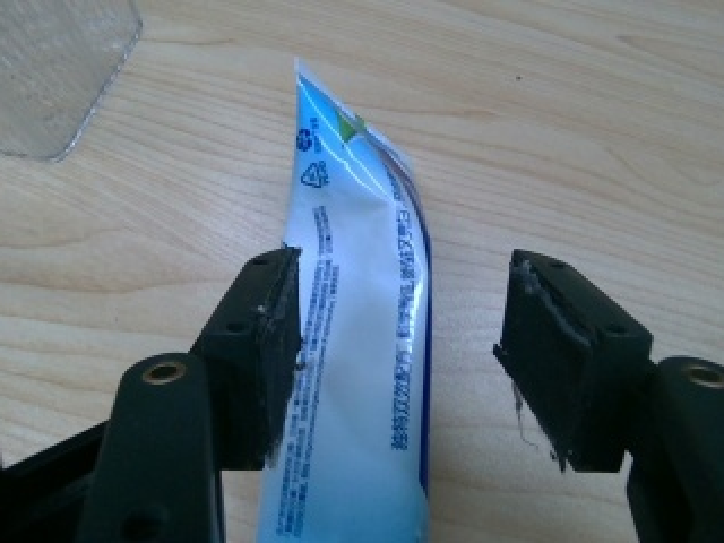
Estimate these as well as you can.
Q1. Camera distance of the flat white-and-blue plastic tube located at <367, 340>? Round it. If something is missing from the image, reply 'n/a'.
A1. Around 12 cm

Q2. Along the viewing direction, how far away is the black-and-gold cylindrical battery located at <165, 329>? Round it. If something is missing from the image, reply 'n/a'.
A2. n/a

